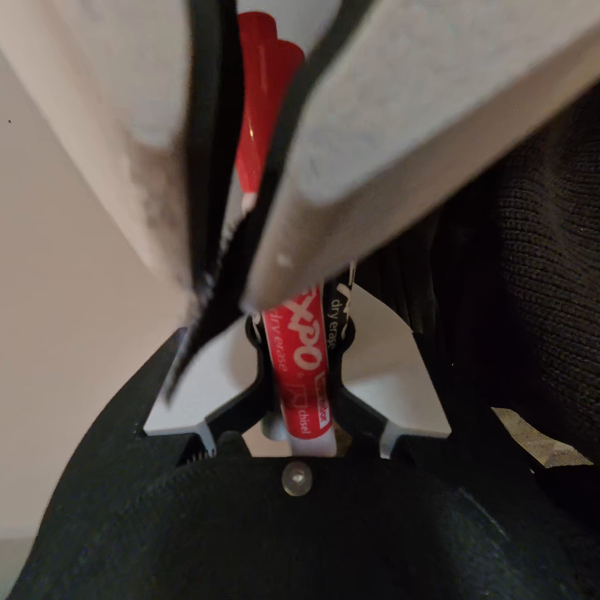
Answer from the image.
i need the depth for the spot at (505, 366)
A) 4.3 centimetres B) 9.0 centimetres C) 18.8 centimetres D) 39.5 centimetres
C

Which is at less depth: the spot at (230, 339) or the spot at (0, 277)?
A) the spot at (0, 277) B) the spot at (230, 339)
B

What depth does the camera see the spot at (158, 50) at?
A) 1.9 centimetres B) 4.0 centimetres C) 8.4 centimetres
A

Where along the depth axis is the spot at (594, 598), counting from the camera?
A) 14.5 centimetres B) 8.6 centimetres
A

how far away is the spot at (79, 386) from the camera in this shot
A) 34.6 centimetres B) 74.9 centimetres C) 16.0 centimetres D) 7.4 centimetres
C

